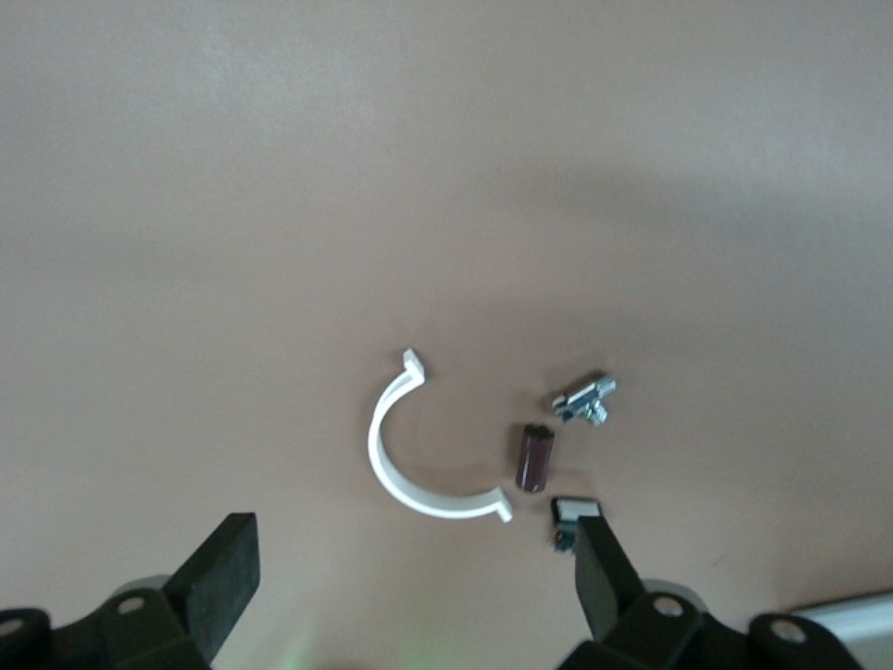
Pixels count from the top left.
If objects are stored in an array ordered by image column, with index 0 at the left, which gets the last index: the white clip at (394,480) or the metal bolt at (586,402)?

The metal bolt

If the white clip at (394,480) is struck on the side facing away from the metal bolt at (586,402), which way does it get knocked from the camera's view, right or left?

Right

